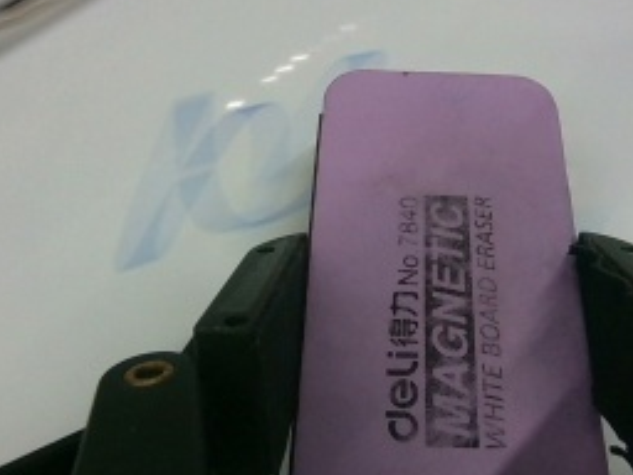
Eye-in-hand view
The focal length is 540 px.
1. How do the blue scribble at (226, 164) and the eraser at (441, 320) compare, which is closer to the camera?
Pretty sure it's the eraser.
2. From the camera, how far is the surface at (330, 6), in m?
Around 0.175 m.
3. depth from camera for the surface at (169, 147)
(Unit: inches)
6.3 in, roughly.
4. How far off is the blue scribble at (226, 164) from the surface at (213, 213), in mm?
roughly 15 mm
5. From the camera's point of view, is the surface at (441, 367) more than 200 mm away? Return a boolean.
False
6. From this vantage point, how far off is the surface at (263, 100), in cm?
Depth: 16.1 cm.
